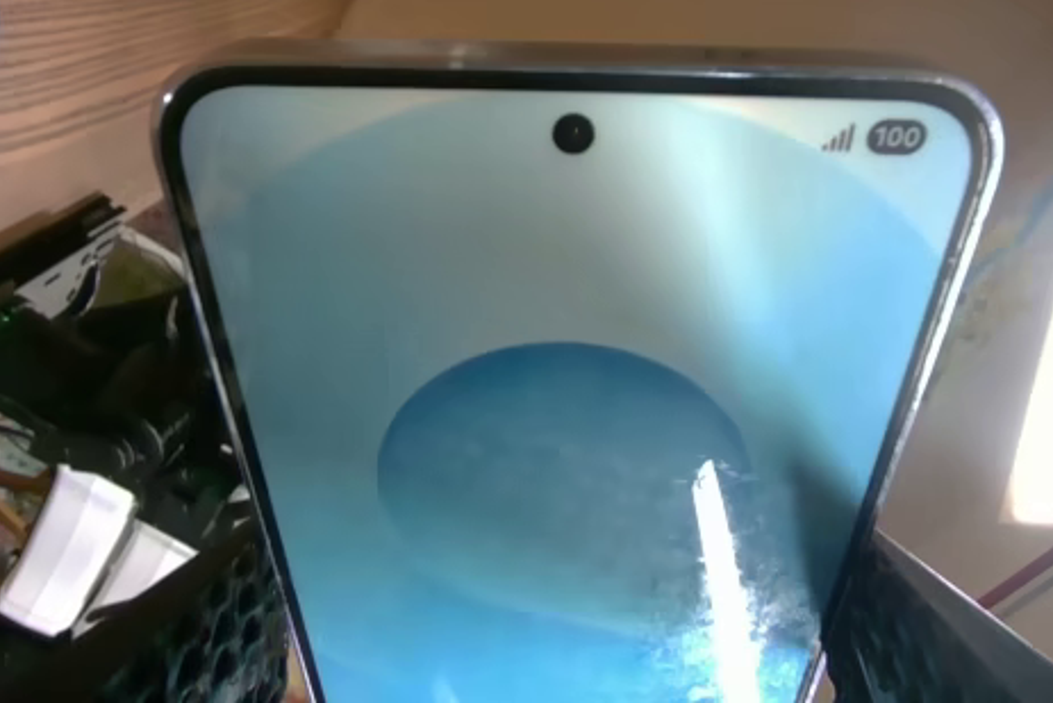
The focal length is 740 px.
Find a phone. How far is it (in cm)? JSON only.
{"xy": [576, 262], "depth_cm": 6.5}
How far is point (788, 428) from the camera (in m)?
0.074
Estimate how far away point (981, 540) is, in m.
2.522
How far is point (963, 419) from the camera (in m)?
2.689
